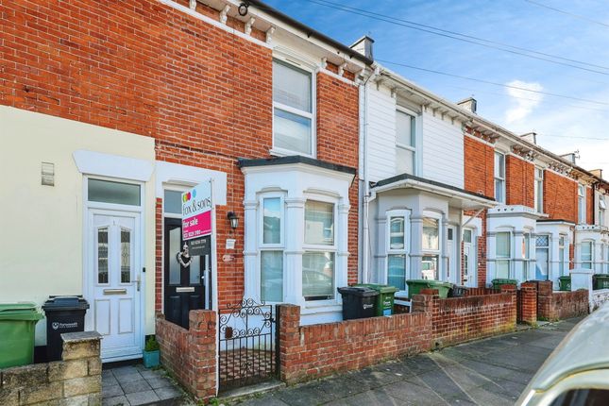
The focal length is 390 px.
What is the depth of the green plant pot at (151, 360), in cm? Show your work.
Edges: (151, 350), (151, 368)
Actual span ~ 25.6 cm
Span in pixels = 368 - 350 = 18 px
Distance from the camera = focal length * actual span / span in pixels = 390 * 25.6 / 18 = 554.7 cm
